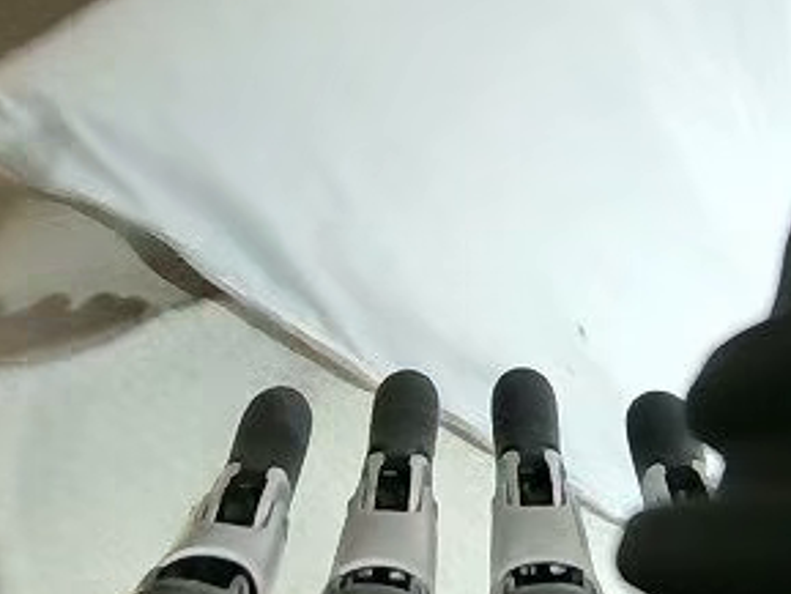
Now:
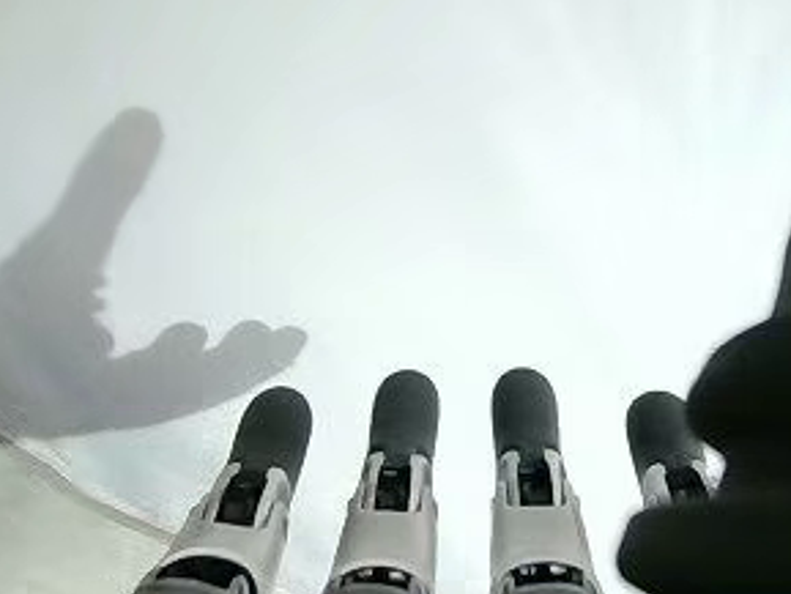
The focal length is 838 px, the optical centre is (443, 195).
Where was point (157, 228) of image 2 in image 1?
[413, 189]
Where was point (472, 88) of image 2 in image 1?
[625, 73]
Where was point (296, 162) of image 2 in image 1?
[506, 136]
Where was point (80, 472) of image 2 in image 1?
[360, 373]
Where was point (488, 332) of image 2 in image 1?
[650, 265]
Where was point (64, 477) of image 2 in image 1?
[346, 378]
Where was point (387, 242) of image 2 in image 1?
[575, 196]
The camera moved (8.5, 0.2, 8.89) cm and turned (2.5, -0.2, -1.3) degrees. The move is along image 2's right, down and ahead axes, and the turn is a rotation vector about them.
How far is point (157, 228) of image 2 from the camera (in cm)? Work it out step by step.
Same point in image 1: (413, 189)
Lens distortion: small
With the camera's turn undone = (413, 189) rotated by (-2.5, 0.2, 1.3) degrees = (416, 225)
Disparity in x = 416 - 157 = 259 px
Pixels from centre = 416 - 443 = -27 px
Depth = (focal length * move right - pixels from centre * move ahead) / disparity = (838 * 8.5 - (-27) * 8.89) / 259 = (7123 - (-240.03)) / 259 = 7363.03 / 259 = 28.4 cm
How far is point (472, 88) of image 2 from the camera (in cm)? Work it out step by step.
Same point in image 1: (625, 73)
Lens distortion: small
With the camera's turn undone = (625, 73) rotated by (-2.5, 0.2, 1.3) degrees = (629, 114)
Disparity in x = 629 - 472 = 157 px
Pixels from centre = 629 - 443 = 186 px
Depth = (focal length * move right - pixels from centre * move ahead) / disparity = (838 * 8.5 - 186 * 8.89) / 157 = (7123 - 1653.54) / 157 = 5469.46 / 157 = 34.8 cm
